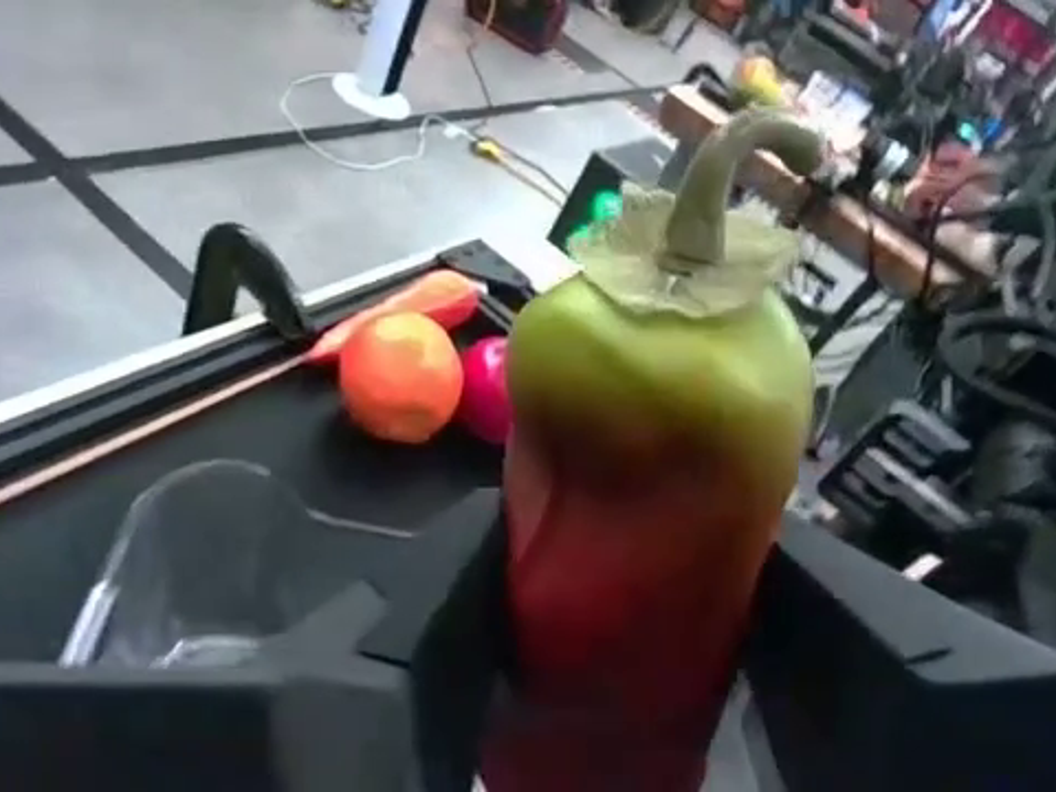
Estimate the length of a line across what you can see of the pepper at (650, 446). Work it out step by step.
True size: about 3.2 cm
Opposite edges: (510, 437), (799, 456)
Size in pixels = sqrt((799 - 510)^2 + (456 - 437)^2) = 290 px
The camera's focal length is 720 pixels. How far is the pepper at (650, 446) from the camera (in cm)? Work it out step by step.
Depth = focal length * true size / size in pixels = 720 * 3.2 / 290 = 7.9 cm
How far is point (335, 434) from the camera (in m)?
0.41
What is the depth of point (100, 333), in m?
1.43
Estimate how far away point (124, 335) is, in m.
1.45
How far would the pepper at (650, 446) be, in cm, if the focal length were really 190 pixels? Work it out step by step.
Depth = focal length * true size / size in pixels = 190 * 3.2 / 290 = 2.1 cm
